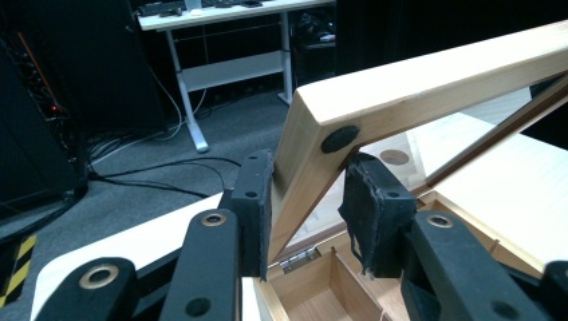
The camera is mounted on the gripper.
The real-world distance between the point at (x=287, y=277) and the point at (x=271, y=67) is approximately 199 centimeters.
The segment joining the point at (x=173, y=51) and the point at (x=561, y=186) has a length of 173 centimeters.
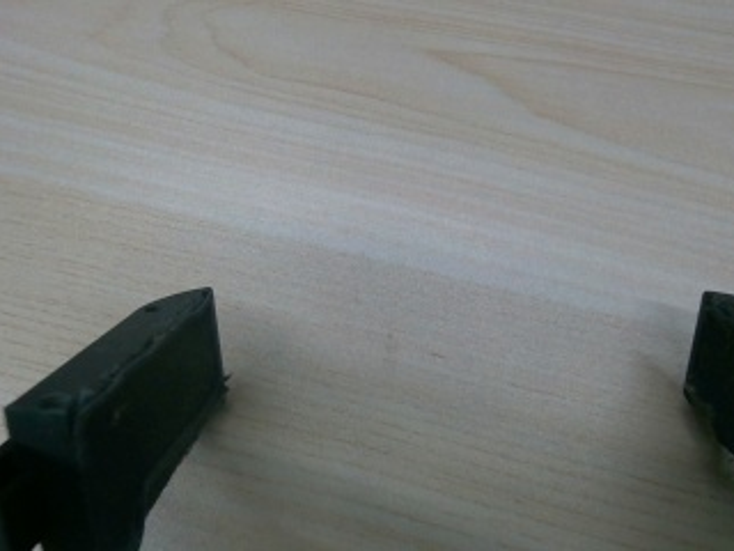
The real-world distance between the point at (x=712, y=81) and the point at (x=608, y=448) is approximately 12 centimeters.
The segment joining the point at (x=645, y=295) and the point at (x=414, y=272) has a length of 6 centimeters.
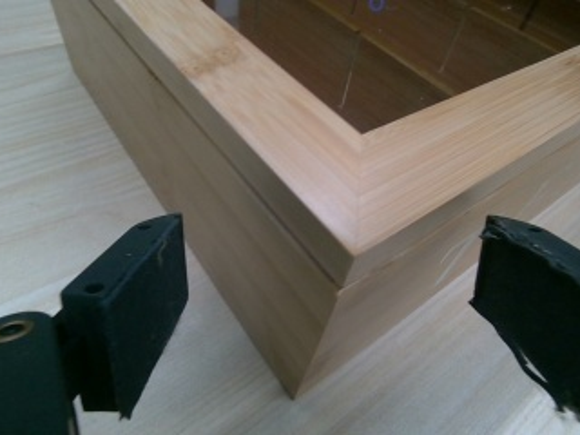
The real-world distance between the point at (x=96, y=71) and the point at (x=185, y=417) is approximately 16 centimeters.
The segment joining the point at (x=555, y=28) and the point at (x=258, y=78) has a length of 20 centimeters.
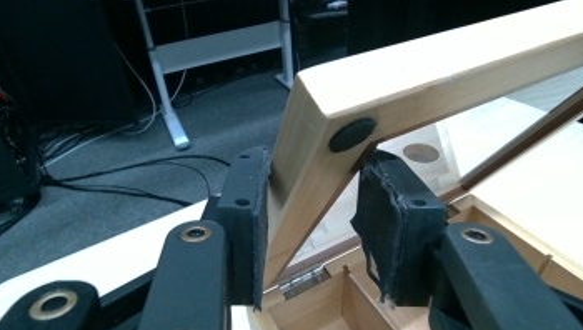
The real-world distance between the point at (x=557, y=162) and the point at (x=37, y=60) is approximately 190 centimeters.
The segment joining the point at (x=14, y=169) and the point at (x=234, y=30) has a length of 122 centimeters.
